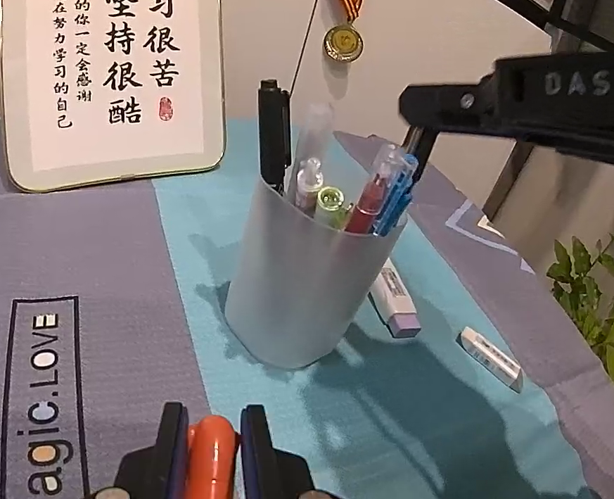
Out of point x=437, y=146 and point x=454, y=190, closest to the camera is point x=454, y=190.
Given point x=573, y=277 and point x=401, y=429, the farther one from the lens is point x=573, y=277.
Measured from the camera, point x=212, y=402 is 19.7cm away.
